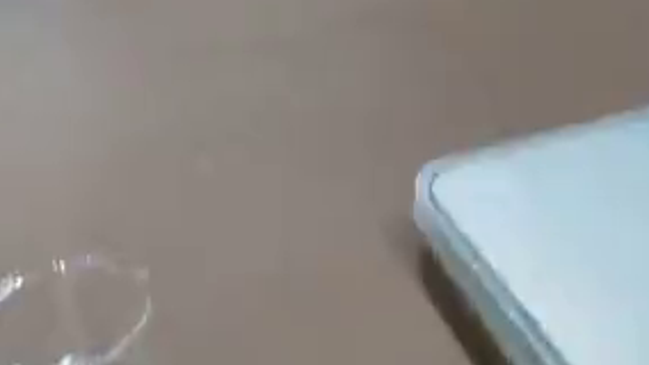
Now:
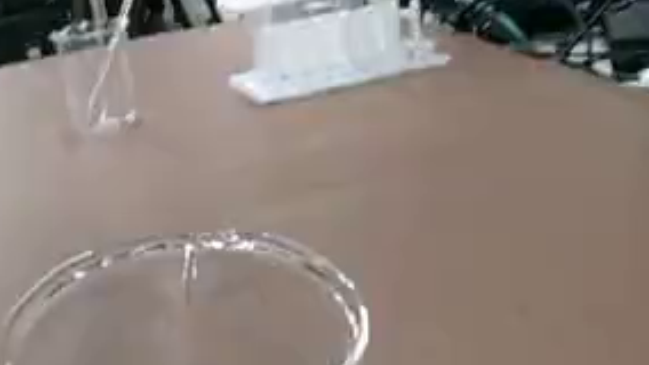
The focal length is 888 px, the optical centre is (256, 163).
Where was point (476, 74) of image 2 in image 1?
out of view
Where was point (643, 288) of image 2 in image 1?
[628, 29]
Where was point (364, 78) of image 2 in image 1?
out of view
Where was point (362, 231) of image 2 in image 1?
out of view
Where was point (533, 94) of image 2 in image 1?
out of view
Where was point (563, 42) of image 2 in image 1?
out of view
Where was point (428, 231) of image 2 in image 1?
out of view
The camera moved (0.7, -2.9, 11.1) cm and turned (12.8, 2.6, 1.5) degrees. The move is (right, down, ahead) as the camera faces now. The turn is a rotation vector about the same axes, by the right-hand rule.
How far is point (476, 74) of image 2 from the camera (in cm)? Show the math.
Same point in image 1: out of view, so can't triangulate
Depth by eye ≈ 88.6 cm
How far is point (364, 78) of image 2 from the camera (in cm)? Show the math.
Same point in image 1: out of view, so can't triangulate
Depth by eye ≈ 91.2 cm
